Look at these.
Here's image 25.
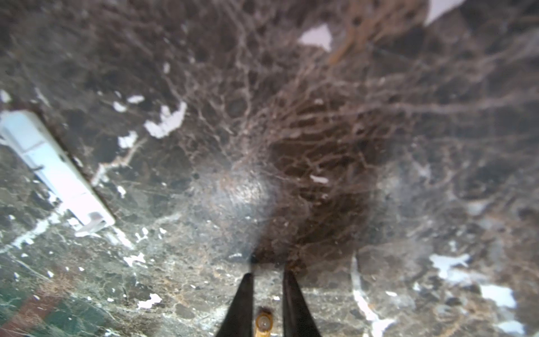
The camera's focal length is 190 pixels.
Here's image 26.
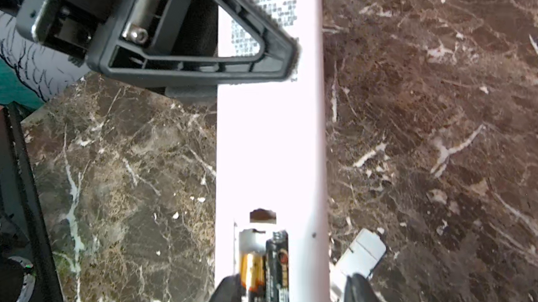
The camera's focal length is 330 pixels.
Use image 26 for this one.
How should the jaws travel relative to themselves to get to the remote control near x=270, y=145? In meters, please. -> Left by 0.006 m; up by 0.010 m; forward by 0.055 m
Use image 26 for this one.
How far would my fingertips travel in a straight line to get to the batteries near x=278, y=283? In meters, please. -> 0.038 m
